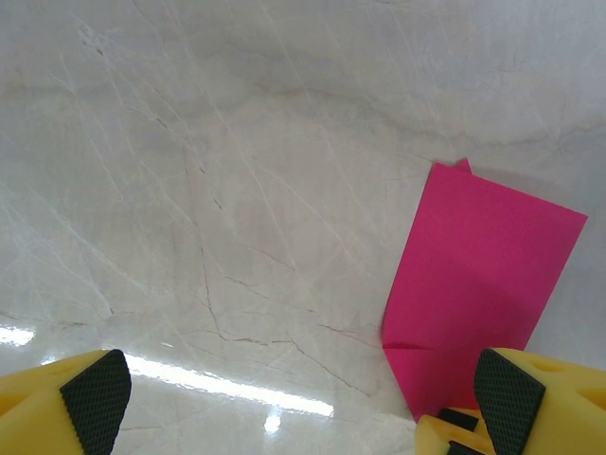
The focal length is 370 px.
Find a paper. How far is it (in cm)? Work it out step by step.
Pixel: (489, 245)
Endpoints: (411, 409), (511, 189)
Size in the image = sqrt((511 - 411)^2 + (409 - 189)^2) = 242 px
Actual size ≈ 13.9 cm
Distance = focal length * actual size / size in the image = 370 * 13.9 / 242 = 21.3 cm
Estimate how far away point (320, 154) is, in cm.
17.1
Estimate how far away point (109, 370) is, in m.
0.09
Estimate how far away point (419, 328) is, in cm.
20.6
